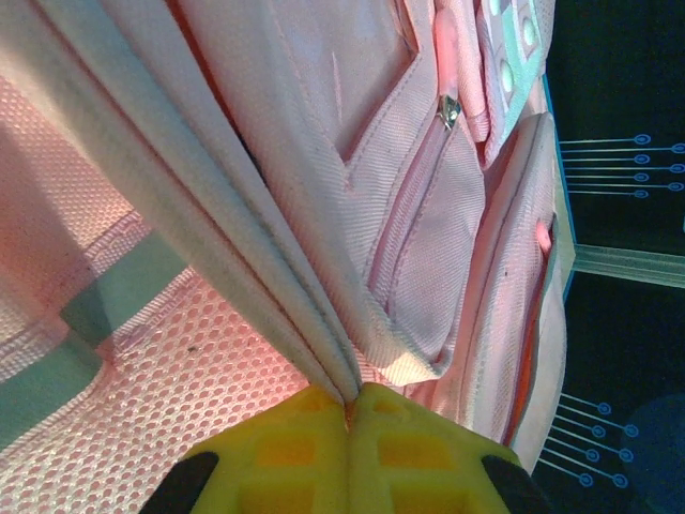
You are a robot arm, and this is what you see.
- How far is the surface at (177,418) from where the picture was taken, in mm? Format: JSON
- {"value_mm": 84}
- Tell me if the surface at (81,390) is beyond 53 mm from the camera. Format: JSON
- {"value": true}
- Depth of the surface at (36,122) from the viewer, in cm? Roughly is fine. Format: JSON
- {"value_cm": 6}
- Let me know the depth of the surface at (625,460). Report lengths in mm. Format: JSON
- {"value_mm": 597}
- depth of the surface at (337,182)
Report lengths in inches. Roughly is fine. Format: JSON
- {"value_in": 4}
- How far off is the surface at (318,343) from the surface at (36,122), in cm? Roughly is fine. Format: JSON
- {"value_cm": 6}
